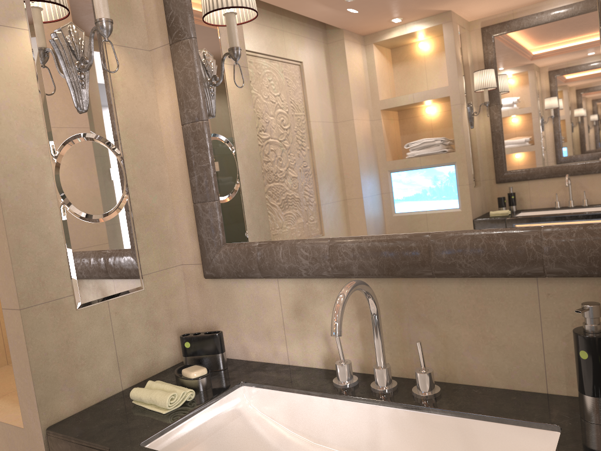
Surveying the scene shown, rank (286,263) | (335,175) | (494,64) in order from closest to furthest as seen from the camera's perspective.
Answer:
1. (494,64)
2. (335,175)
3. (286,263)

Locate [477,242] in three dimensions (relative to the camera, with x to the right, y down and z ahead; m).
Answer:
(0.36, 0.03, 1.05)

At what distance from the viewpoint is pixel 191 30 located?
4.57 feet

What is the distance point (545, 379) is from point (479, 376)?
13 cm

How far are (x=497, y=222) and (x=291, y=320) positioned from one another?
600mm

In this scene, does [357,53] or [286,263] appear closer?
[357,53]

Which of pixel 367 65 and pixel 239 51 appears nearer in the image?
pixel 367 65

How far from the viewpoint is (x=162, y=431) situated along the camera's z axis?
43.8 inches

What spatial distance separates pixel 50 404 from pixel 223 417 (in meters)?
0.40

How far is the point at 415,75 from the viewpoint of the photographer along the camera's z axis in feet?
3.56

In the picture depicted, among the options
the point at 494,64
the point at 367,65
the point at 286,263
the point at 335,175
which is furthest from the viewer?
the point at 286,263

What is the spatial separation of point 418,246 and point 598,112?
0.42m

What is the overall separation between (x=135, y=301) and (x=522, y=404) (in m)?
0.99

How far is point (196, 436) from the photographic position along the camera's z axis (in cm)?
118

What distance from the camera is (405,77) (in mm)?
1099

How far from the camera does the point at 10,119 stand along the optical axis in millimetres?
1181

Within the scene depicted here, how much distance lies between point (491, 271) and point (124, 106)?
3.44ft

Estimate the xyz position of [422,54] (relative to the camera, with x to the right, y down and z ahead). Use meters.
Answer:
(0.25, -0.35, 1.07)

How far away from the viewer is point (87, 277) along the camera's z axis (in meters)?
1.31

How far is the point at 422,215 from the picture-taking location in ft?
3.68

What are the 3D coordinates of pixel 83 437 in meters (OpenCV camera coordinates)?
(-0.47, 0.46, 1.12)

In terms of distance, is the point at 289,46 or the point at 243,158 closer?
the point at 289,46

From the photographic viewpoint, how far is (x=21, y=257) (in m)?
1.18
